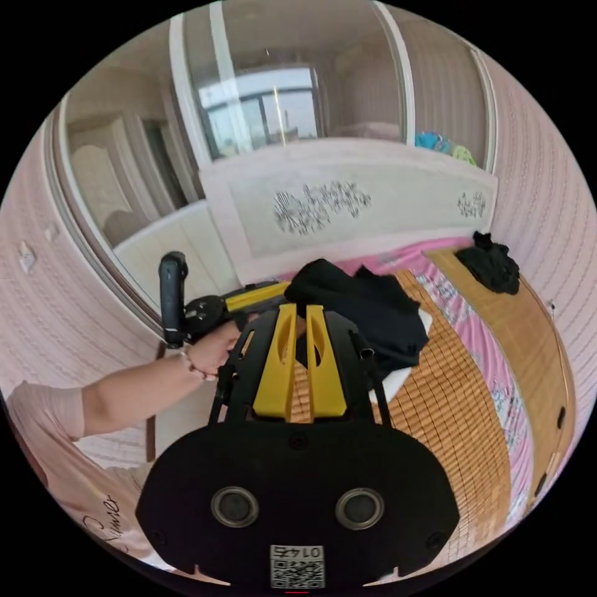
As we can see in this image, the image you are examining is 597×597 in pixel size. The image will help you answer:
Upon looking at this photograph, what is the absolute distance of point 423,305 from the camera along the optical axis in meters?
0.566

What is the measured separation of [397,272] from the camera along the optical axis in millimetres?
682

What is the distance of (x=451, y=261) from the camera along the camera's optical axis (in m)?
0.683

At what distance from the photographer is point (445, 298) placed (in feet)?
1.866

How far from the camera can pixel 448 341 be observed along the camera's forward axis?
0.472 m

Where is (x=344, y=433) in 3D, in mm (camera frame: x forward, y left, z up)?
(46, -14, -41)

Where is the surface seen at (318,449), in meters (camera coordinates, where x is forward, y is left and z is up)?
(0.042, -0.005, -0.043)

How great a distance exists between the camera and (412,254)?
715 mm

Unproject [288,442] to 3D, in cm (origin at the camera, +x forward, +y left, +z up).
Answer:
(4.4, 0.4, -4.2)

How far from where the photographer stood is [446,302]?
559 mm

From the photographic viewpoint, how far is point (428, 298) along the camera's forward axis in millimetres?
581

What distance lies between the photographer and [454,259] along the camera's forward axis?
692 mm
